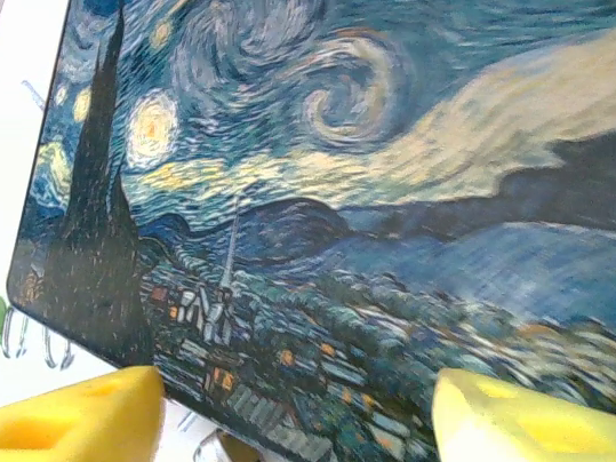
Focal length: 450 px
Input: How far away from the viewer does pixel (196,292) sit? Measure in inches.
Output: Roughly 5.7 in.
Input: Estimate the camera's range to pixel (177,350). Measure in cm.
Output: Roughly 14.6 cm.
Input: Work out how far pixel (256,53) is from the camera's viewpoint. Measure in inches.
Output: 5.6 in or so.
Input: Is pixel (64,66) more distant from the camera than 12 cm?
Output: Yep
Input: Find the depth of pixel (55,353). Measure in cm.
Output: Maybe 33.1 cm.
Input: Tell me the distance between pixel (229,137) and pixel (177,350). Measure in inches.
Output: About 2.8 in, straight-line.
